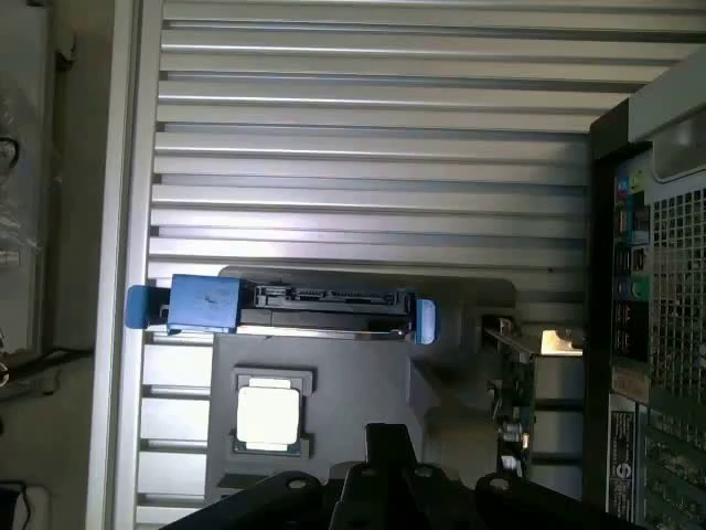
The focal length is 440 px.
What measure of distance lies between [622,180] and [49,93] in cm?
136.3

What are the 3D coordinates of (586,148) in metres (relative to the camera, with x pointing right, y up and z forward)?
(0.175, 0.091, 0.322)

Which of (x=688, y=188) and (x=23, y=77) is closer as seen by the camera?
(x=688, y=188)

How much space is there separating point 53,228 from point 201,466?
119.7 cm

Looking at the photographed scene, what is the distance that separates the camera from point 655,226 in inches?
10.19

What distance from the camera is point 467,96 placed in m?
0.325

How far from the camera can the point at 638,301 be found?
272mm

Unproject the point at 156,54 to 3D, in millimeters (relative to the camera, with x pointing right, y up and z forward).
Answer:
(-152, 167, 334)

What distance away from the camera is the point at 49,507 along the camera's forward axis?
1182mm

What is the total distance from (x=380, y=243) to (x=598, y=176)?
0.161m

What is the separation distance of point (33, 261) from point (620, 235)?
4.191 ft

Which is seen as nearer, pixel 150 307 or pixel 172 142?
pixel 150 307

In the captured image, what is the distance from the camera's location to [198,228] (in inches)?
12.93

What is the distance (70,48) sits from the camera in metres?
1.231

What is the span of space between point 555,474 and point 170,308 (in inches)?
11.72

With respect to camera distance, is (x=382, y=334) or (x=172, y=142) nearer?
(x=382, y=334)

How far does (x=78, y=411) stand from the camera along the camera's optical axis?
120.6cm

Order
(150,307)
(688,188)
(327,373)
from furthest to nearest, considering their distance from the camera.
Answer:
(327,373) > (688,188) > (150,307)

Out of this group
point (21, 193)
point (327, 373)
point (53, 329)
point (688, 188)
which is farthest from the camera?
point (53, 329)

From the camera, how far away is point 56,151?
1233 mm

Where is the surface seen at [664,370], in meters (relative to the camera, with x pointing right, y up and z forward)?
(0.179, -0.057, 0.246)

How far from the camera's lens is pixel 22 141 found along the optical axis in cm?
110.2

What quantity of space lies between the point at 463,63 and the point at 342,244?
0.165m
